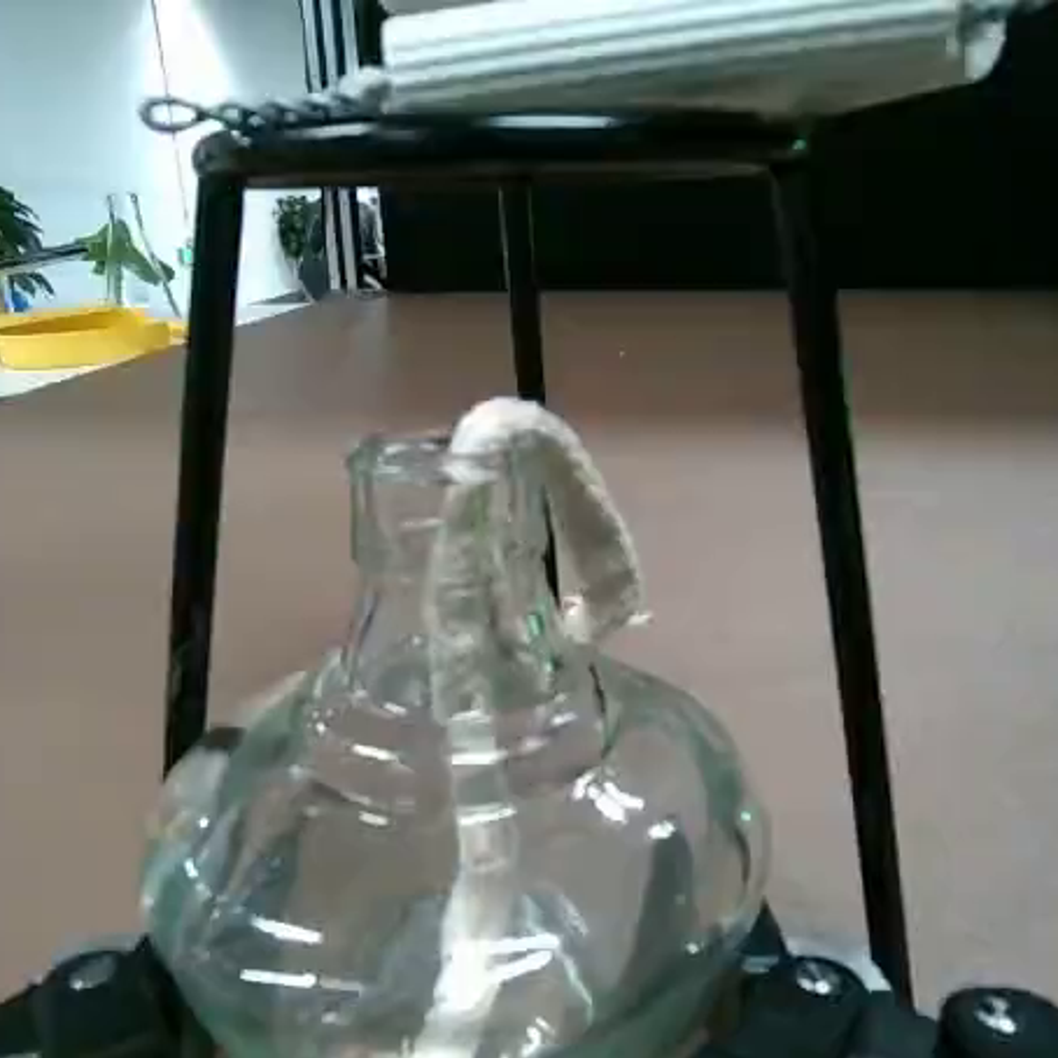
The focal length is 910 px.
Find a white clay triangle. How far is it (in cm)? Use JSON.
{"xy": [665, 47], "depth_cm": 8.8}
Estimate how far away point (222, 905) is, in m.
0.10
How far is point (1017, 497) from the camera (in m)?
0.38
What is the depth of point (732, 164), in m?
0.09
